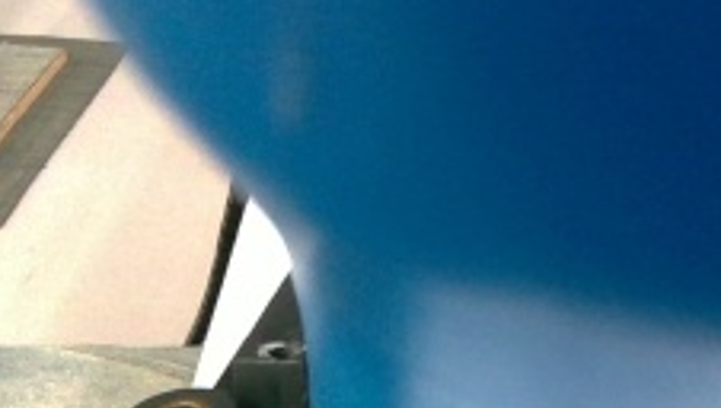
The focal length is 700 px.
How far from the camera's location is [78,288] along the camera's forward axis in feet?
3.762

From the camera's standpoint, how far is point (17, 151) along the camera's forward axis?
1.413 metres

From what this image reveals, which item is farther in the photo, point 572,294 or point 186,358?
point 186,358

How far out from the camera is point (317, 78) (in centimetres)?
4.7

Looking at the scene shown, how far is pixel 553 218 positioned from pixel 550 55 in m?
0.011

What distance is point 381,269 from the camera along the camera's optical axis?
54 millimetres

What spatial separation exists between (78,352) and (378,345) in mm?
343

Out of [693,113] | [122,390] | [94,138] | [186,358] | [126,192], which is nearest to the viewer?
[693,113]

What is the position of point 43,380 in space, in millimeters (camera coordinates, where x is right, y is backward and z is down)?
(-146, -339, 83)

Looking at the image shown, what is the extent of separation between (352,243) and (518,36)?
0.067ft

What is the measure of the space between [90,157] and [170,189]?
18.7 cm

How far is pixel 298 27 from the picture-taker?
45 mm

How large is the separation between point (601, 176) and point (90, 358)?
35.4 cm

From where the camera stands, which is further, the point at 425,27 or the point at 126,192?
the point at 126,192

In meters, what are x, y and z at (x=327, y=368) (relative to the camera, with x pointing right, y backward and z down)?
(-0.003, -0.067, 0.016)

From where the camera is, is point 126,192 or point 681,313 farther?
point 126,192

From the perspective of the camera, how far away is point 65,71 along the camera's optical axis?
1.615 m

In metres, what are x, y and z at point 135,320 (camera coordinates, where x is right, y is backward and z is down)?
(-0.335, -1.095, 0.178)

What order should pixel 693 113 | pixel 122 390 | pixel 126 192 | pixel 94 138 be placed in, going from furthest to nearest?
1. pixel 94 138
2. pixel 126 192
3. pixel 122 390
4. pixel 693 113

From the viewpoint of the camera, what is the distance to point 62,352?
364 millimetres

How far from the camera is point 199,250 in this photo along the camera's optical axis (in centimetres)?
120.0

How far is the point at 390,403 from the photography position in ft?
0.204
